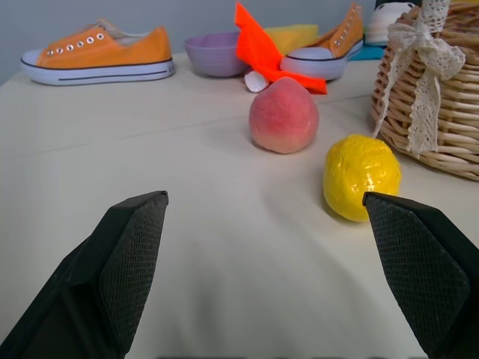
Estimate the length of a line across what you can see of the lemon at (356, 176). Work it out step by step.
Real size ≈ 5.7 cm
Endpoints: (326, 202), (390, 148)
Size in the image = √((390 - 326)² + (202 - 148)²) = 84 px
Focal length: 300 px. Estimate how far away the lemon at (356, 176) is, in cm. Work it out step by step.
Depth = focal length × real size / size in the image = 300 × 5.7 / 84 = 20.4 cm
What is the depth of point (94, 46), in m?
0.493
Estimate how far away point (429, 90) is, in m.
0.225
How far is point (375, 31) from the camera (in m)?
0.563
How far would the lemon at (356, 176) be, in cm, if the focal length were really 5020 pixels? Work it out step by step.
Depth = focal length × real size / size in the image = 5020 × 5.7 / 84 = 340.6 cm
